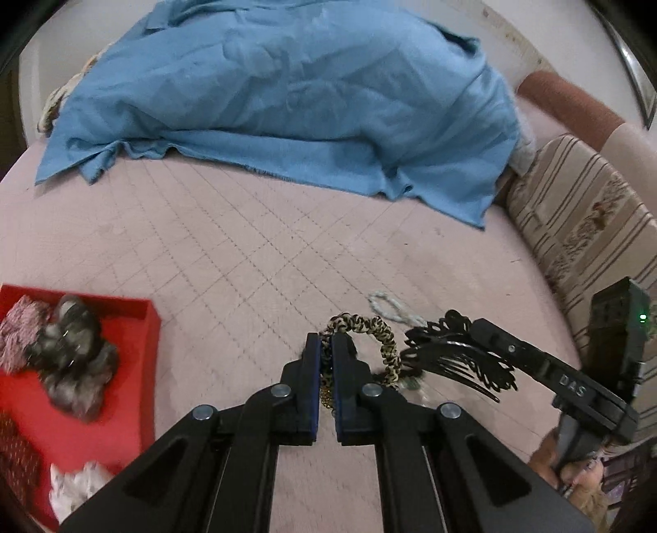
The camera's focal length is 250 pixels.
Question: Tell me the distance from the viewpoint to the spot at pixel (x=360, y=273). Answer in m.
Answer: 0.289 metres.

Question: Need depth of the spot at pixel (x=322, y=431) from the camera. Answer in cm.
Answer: Estimated at 17.8 centimetres.

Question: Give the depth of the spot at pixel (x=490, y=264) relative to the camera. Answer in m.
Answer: Close to 0.381 metres.

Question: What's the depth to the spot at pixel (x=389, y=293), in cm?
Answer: Estimated at 28.4 centimetres.

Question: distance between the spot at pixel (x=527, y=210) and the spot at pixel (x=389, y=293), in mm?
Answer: Best guess: 516 millimetres.

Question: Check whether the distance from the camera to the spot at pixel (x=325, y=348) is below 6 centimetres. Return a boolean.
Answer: False

